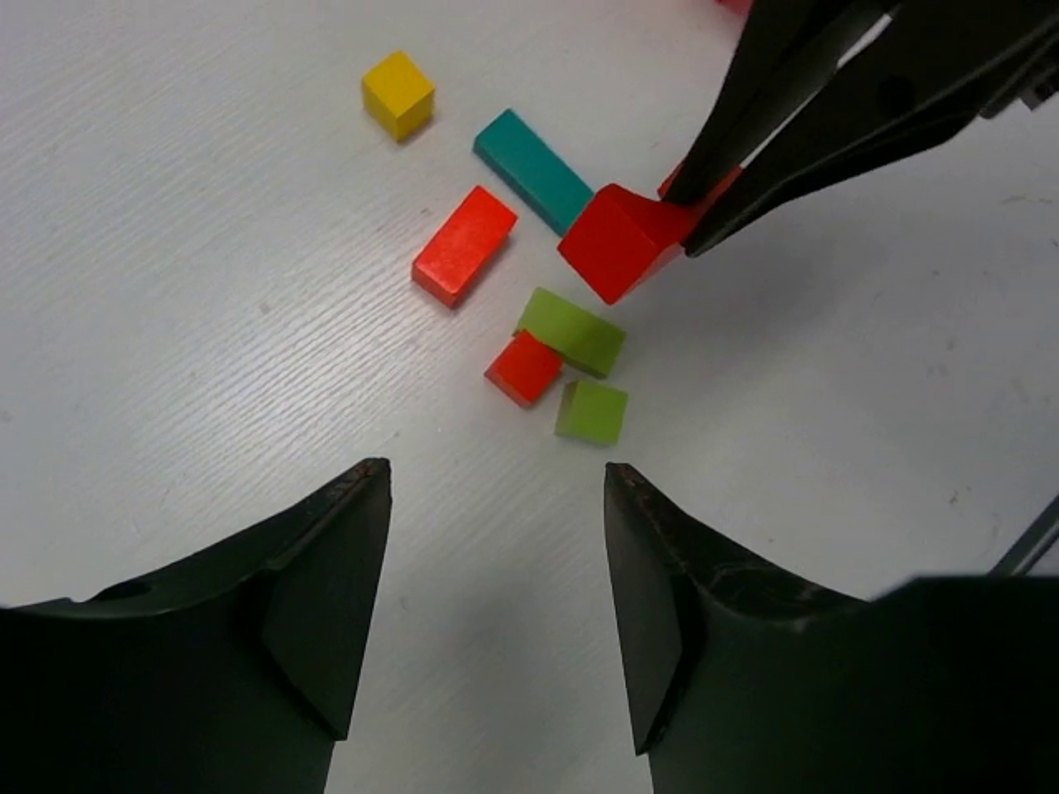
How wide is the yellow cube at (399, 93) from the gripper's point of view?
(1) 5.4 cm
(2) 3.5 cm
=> 2
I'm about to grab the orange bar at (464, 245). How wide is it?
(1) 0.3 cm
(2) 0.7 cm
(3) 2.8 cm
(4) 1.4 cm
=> 3
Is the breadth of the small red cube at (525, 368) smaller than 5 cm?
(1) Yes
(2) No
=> 1
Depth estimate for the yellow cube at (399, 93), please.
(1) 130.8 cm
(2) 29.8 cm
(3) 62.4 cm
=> 2
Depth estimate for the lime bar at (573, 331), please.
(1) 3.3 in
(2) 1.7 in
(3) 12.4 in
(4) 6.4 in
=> 3
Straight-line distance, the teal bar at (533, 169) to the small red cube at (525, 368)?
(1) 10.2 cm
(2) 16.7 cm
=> 1
